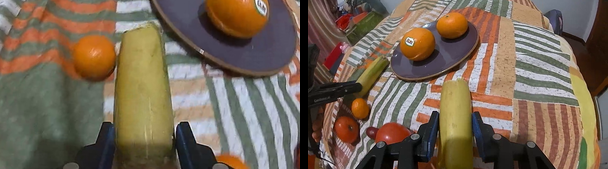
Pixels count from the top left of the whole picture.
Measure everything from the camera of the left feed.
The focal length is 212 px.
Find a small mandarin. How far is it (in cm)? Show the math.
Position in the image: (94, 57)
Edge pixels: (90, 35), (97, 81)
Apparent span = sqrt((97 - 90)^2 + (81 - 35)^2) = 47 px
Actual span: about 3.6 cm
Depth = focal length * actual span / apparent span = 212 * 3.6 / 47 = 16.2 cm
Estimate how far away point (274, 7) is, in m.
0.243
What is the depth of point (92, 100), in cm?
15.5
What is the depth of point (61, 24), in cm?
17.8
